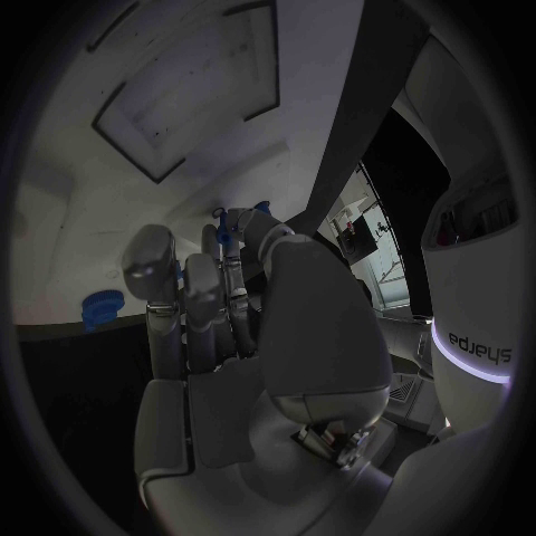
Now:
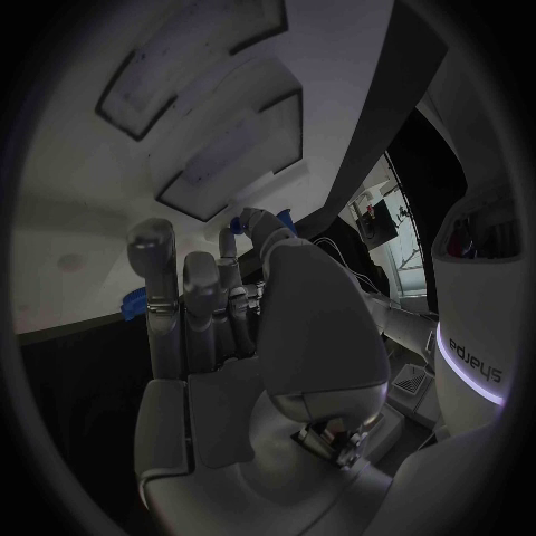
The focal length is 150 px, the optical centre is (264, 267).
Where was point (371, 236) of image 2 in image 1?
[351, 251]
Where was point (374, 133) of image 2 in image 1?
[357, 121]
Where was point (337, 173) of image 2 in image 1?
[319, 167]
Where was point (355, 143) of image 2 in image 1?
[337, 129]
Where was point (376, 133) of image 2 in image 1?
[359, 122]
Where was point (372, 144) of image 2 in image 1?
[354, 136]
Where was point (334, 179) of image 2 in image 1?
[315, 174]
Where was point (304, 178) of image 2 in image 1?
[282, 160]
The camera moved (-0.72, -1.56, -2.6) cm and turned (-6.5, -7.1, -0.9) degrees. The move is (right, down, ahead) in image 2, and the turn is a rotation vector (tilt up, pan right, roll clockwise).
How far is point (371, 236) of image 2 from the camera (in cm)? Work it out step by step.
Match in image 1: (351, 251)
Lens distortion: too large to triangulate
Depth by eye ≈ 140.8 cm
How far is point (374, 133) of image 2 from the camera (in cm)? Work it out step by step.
Match in image 1: (357, 121)
Lens distortion: too large to triangulate
Depth by eye ≈ 10.5 cm
